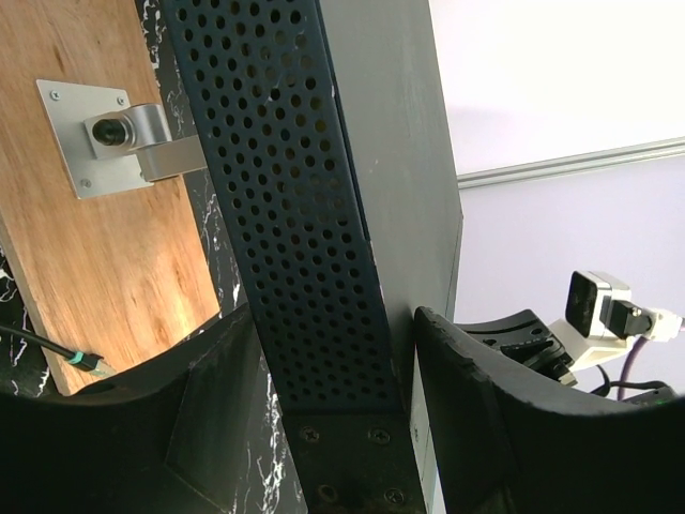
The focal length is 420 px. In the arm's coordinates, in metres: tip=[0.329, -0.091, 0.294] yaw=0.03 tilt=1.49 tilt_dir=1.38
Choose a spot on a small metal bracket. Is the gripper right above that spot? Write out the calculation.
Small metal bracket: pixel (119, 133)
Spot straight below the gripper: (338, 314)
Error right in the picture ~ 0.059 m (measured in the arm's xy plane; from this camera angle, the point appears left of the landing spot)
Error up in the picture ~ 0.211 m
Picture right, in the arm's axes = (cos(yaw), sin(yaw)) = (cos(0.03), sin(0.03)) = (1.000, 0.030)
Picture up, in the arm's axes = (-sin(yaw), cos(yaw)) = (-0.030, 1.000)
Move = error right * picture right + error up * picture up = 0.059 * (1.000, 0.030) + 0.211 * (-0.030, 1.000) = (0.053, 0.213) m
Target = tip + move = (0.329, -0.091) + (0.053, 0.213) = (0.382, 0.122) m
Distance to move = sqrt(0.053**2 + 0.213**2) = 0.219 m
Lined up (within 0.02 m)? 0.219 >= 0.02, so no
